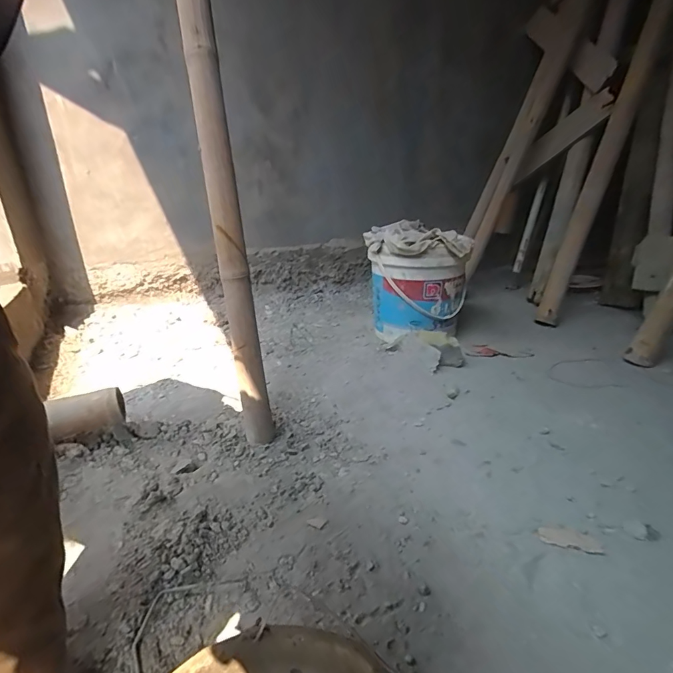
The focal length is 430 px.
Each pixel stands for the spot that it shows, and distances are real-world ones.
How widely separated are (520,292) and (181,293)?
1.325 meters

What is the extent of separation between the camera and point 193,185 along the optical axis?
1.472m

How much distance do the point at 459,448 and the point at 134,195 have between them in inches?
52.54

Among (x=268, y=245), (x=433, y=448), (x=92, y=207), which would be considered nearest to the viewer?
(x=433, y=448)

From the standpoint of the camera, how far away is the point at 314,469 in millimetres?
781

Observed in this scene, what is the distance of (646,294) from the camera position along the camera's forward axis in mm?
1240

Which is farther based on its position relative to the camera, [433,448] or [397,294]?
[397,294]

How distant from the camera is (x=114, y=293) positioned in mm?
1534

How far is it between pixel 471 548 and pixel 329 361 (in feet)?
2.305

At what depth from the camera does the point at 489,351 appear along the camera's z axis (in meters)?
1.210

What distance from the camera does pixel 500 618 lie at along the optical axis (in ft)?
1.650

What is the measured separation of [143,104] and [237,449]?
1200mm

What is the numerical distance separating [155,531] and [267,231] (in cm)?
123.6

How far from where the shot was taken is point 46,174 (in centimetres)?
137.6

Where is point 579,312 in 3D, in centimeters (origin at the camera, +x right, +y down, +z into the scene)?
(86.3, -8.6, 151.1)

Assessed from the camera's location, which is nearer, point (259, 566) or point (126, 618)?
point (126, 618)

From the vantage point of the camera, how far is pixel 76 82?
4.309 feet

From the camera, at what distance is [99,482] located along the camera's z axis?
754 millimetres

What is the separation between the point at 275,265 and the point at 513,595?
4.625 ft

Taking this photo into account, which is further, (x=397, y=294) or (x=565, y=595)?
(x=397, y=294)

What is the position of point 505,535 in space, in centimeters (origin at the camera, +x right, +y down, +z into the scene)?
(24.6, 29.0, 62.1)

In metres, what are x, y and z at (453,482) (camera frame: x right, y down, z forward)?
(0.204, 0.253, 0.739)

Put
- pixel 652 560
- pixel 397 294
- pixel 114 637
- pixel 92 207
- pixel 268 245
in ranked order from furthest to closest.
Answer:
pixel 268 245 > pixel 92 207 > pixel 397 294 > pixel 652 560 > pixel 114 637
